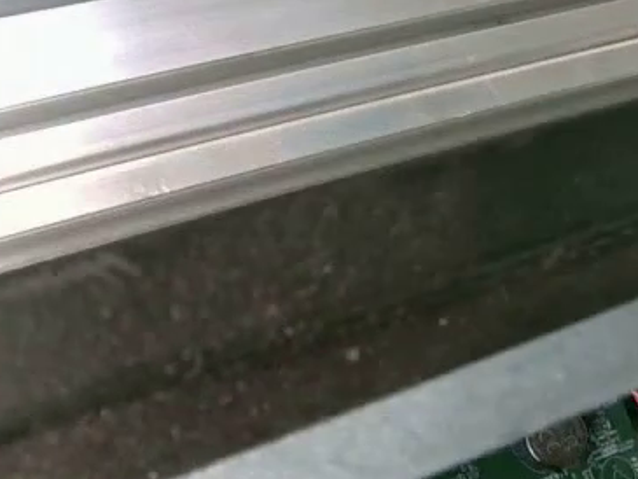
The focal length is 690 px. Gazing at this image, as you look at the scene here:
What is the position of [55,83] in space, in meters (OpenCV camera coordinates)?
(-0.083, -0.049, 0.215)

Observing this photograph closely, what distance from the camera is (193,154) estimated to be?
0.224 meters

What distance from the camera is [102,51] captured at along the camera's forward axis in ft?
0.730

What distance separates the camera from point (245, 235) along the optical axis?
40 millimetres

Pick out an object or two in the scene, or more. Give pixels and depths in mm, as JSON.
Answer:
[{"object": "case walls", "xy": [221, 376], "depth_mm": 38}]

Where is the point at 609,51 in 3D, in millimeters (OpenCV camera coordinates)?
(109, -70, 280)

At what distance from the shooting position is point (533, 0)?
0.905 ft

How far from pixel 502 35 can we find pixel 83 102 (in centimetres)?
15.3

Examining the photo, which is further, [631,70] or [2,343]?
[631,70]

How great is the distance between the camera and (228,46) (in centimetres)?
23.6

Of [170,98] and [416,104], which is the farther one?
[416,104]

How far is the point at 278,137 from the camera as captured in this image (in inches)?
9.18

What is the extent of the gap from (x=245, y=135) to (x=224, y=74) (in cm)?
2.2

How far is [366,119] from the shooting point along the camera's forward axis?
244mm

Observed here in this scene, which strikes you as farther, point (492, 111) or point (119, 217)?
point (492, 111)

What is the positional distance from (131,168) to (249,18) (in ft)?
0.220

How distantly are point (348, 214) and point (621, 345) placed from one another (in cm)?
2.0

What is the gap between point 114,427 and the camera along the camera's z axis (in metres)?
0.035
